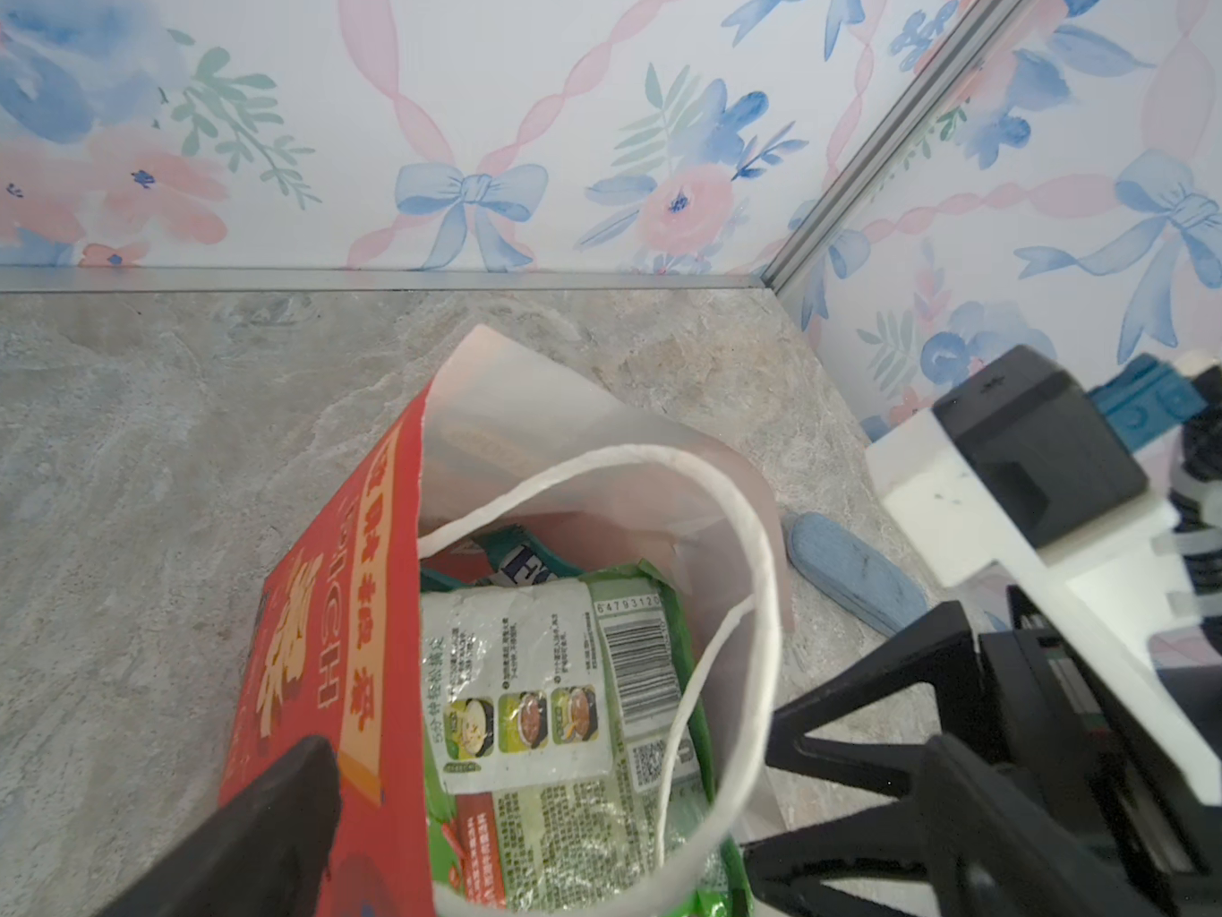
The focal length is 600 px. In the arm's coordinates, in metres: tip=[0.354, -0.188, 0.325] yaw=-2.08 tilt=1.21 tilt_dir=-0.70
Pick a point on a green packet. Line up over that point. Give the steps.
Green packet: at (554, 666)
Where the gripper would land: (454, 860)
Offset right in the image ≈ 0.024 m
Offset up in the image ≈ 0.052 m
Image right, in the arm's axes = (cos(yaw), sin(yaw)) = (cos(-2.08), sin(-2.08)) = (-0.487, -0.873)
Image up, in the arm's axes = (-sin(yaw), cos(yaw)) = (0.873, -0.487)
Move = offset right × image right + offset up × image up = 0.024 × (-0.487, -0.873) + 0.052 × (0.873, -0.487) = (0.034, -0.046) m
Target = tip + move = (0.354, -0.188) + (0.034, -0.046) = (0.388, -0.234) m
Length of the move = √(0.034² + (-0.046)²) = 0.057 m
Lined up to begin with (within 0.02 m)? 0.057 ≥ 0.02, so no
